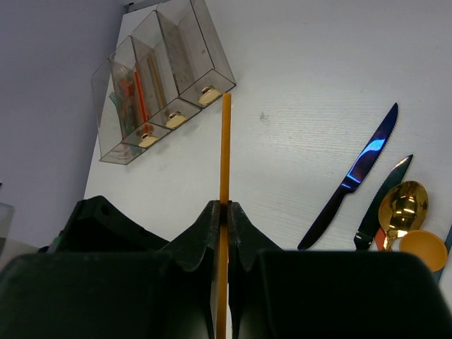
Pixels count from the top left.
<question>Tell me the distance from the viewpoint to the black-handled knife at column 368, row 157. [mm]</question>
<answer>Approximately 332 millimeters.</answer>
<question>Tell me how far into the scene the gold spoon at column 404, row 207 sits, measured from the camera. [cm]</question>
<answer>Its depth is about 28.2 centimeters.</answer>
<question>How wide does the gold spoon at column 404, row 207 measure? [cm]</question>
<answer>The gold spoon at column 404, row 207: about 5.6 centimeters.</answer>
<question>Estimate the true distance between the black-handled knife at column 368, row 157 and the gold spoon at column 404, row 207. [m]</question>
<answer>Around 0.075 meters.</answer>
